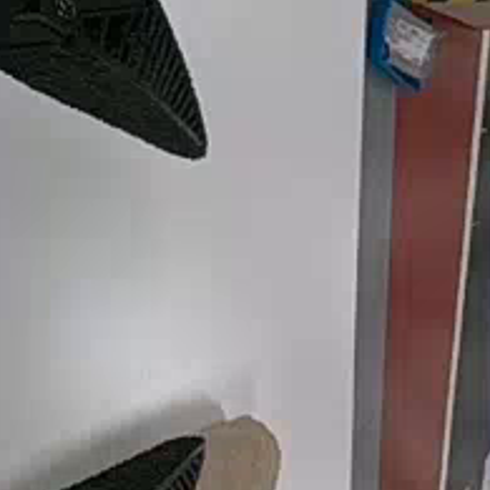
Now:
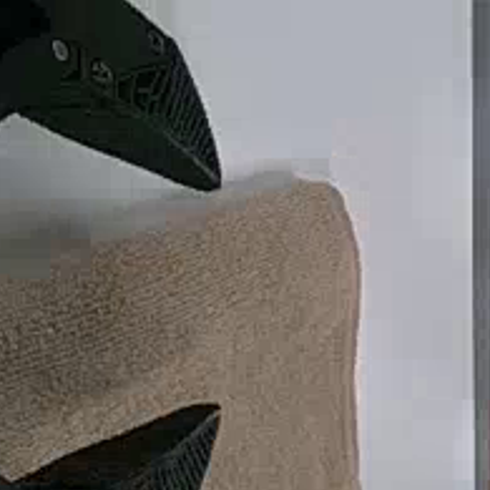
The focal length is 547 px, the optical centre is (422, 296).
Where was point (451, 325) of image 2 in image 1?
out of view
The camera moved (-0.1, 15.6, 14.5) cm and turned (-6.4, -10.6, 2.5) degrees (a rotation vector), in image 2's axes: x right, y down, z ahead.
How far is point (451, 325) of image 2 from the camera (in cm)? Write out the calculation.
Same point in image 1: out of view, so can't triangulate
Depth: about 43.5 cm
